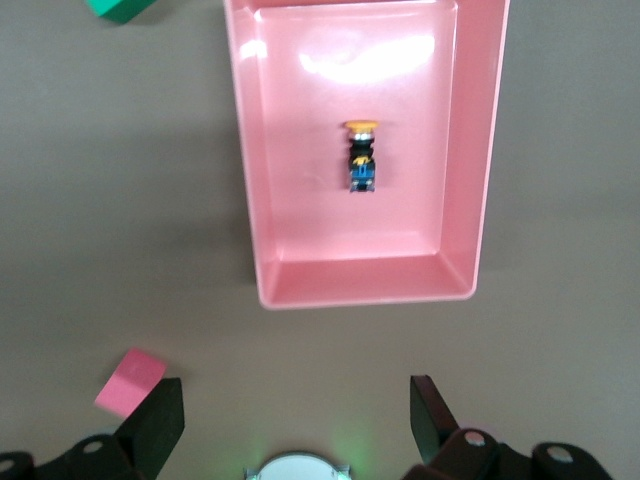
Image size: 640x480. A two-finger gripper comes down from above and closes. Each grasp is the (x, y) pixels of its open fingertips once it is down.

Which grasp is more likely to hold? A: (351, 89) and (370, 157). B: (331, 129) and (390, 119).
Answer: B

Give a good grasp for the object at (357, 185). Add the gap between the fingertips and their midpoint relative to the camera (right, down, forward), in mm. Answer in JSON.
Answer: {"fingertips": [[339, 156], [381, 153]], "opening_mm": 50, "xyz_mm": [45, -103, 461]}

